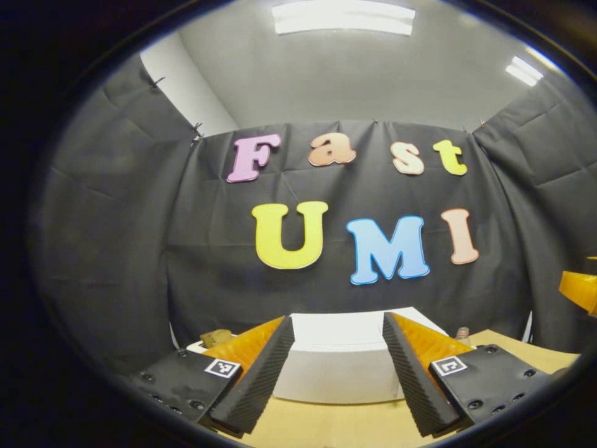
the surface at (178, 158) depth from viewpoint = 40.2 inches
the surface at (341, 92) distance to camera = 74.5 inches
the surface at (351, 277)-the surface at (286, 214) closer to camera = The surface at (351, 277)
